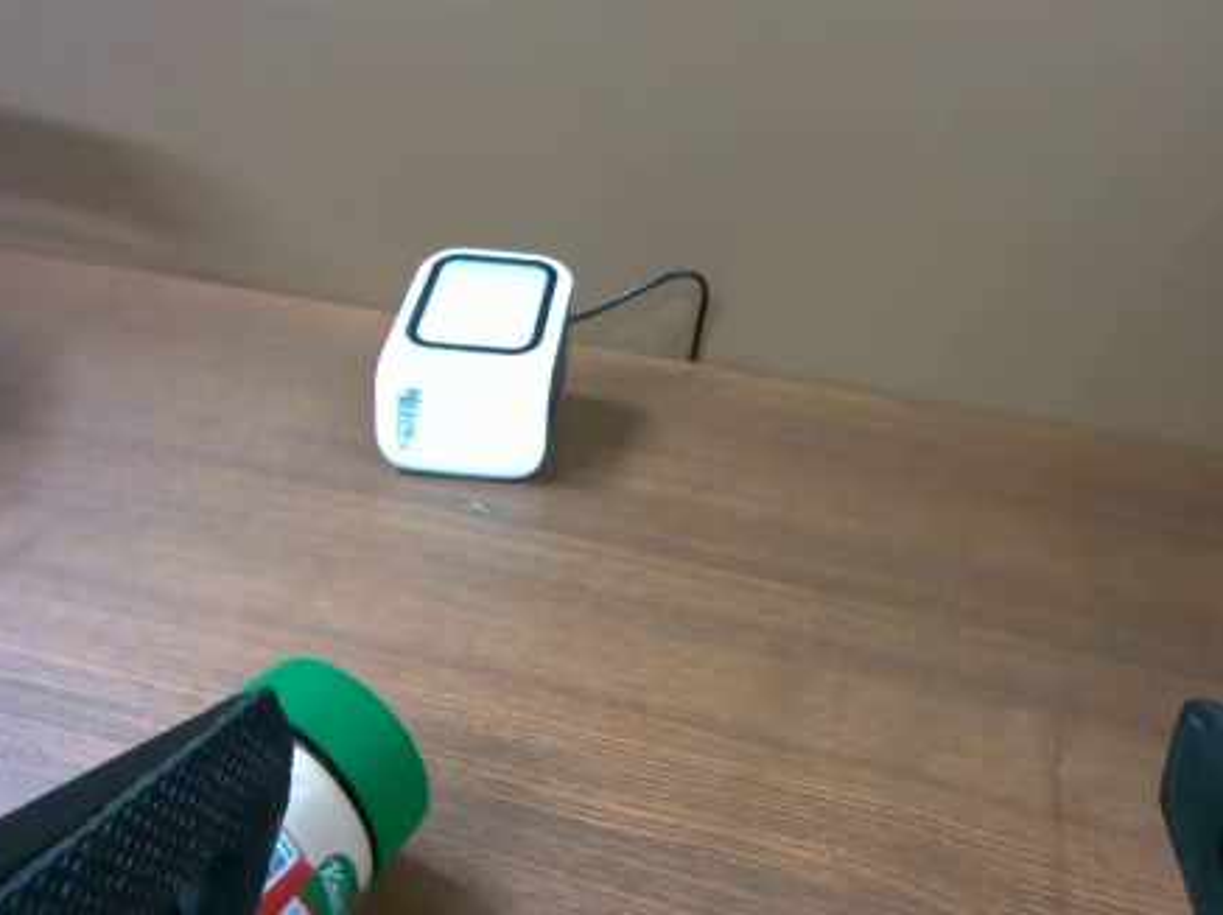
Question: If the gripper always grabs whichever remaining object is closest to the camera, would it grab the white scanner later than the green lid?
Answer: yes

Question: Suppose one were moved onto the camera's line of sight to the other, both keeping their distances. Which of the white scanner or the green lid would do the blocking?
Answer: the green lid

